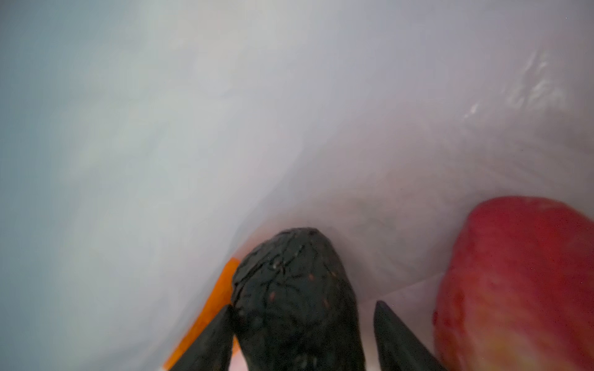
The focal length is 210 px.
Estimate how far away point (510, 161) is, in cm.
8.5
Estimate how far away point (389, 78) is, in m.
0.111
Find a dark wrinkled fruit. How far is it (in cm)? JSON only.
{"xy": [294, 302], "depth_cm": 7.5}
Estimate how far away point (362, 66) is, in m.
0.120
